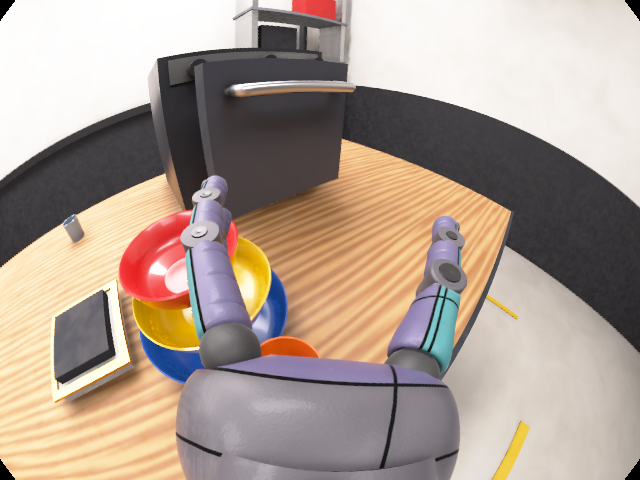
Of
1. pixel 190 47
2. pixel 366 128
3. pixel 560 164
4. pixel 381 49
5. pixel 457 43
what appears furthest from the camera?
pixel 366 128

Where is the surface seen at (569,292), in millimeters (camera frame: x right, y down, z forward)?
(2437, 513, 1296)

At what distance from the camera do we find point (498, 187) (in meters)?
1.692

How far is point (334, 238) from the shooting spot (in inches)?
18.18

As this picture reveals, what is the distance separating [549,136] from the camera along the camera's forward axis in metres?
1.110

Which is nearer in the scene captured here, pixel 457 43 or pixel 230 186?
pixel 230 186

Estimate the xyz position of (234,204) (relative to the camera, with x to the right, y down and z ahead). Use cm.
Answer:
(-15.6, -6.5, 40.4)

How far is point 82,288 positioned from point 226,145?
1.438 feet

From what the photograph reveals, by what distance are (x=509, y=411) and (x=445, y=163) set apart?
2.159 meters

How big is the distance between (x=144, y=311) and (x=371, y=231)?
42.7 centimetres

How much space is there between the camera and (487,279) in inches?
14.85

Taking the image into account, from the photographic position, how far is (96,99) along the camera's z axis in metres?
1.135

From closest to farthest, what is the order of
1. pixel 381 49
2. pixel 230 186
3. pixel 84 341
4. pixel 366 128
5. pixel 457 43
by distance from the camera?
1. pixel 84 341
2. pixel 230 186
3. pixel 457 43
4. pixel 381 49
5. pixel 366 128

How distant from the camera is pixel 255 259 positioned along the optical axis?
268 millimetres

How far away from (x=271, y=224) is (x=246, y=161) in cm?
15.7

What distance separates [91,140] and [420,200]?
262.9cm

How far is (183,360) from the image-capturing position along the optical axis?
0.765ft

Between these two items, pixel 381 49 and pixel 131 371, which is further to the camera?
pixel 381 49

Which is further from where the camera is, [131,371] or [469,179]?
[469,179]

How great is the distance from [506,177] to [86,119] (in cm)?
389.5

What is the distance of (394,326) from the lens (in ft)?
1.015

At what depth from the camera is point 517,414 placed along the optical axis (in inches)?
26.96

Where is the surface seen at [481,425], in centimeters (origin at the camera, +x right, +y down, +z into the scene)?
(80.9, 93.0, 70.3)
